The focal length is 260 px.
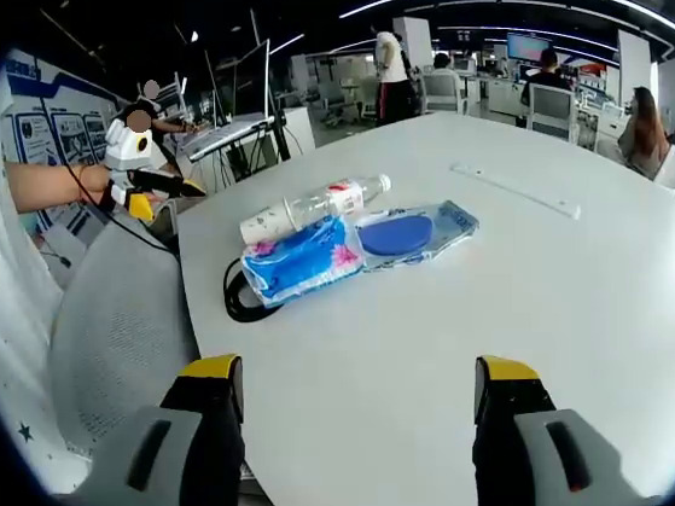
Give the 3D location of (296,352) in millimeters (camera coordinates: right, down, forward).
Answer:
(-43, 103, 249)

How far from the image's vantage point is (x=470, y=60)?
2.423m

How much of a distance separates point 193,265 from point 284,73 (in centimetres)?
549.2

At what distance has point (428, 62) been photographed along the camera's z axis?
12.822 feet

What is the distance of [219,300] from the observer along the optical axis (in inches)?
12.97

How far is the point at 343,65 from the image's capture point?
14.047ft

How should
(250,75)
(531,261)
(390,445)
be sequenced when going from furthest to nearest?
(250,75)
(531,261)
(390,445)

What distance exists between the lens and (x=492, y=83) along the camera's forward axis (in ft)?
11.990

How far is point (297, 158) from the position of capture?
74.7 cm

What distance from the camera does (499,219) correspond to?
0.343m

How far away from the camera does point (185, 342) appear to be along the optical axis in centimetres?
30.1

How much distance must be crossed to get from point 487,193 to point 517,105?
17.042ft

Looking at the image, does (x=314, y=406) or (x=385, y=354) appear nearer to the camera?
(x=314, y=406)

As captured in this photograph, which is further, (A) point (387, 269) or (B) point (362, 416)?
(A) point (387, 269)

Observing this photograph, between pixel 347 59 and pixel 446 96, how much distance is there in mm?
3161

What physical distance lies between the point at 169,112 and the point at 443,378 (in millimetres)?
5536

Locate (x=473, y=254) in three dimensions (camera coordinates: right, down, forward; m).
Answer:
(0.179, 0.003, 0.301)

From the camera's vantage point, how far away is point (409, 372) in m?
0.208

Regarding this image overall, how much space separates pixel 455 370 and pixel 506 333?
0.225 feet

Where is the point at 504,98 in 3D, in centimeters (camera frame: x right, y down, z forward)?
(332.0, -311.9, 360.4)

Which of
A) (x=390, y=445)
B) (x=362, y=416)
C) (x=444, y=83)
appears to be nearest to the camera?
(x=390, y=445)

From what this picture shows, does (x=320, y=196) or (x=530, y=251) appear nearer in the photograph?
(x=530, y=251)

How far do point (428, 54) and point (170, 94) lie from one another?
17.025ft
